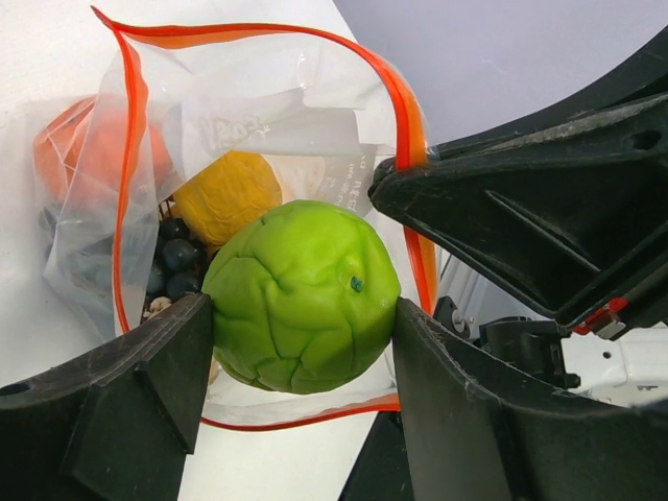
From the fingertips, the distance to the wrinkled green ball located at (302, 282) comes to 2.4cm.
